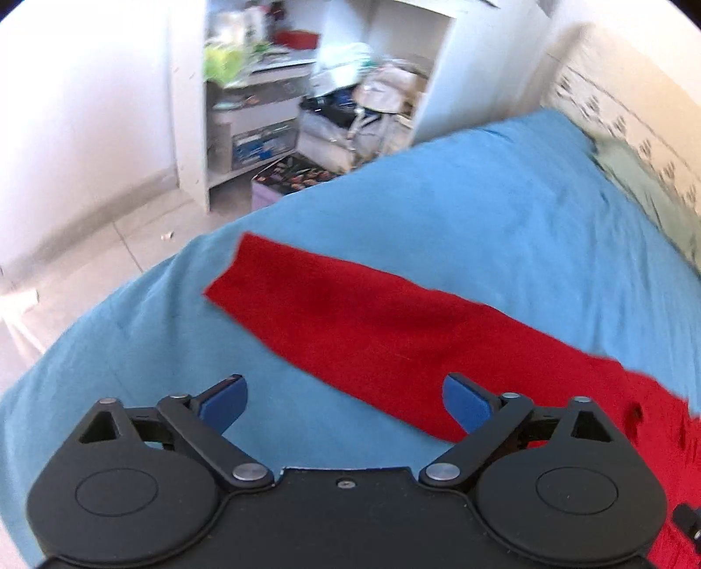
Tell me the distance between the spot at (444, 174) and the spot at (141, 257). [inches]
32.1 inches
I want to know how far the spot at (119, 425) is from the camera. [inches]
2.7 inches
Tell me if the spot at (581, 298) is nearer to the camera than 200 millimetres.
nope
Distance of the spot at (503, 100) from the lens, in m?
1.008 metres
